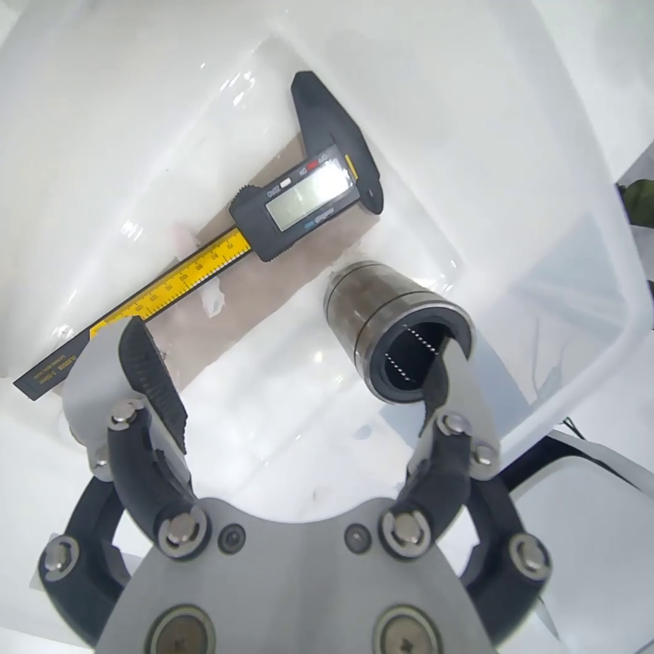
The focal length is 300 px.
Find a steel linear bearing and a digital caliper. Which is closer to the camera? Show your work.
Steel linear bearing: pixel (388, 322), depth: about 11.6 cm
Digital caliper: pixel (296, 208), depth: about 14.2 cm
Depths: 11.6 < 14.2
Closer to the camera: steel linear bearing
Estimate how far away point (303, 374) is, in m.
0.203
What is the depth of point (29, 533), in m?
0.226
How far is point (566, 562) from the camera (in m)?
0.298
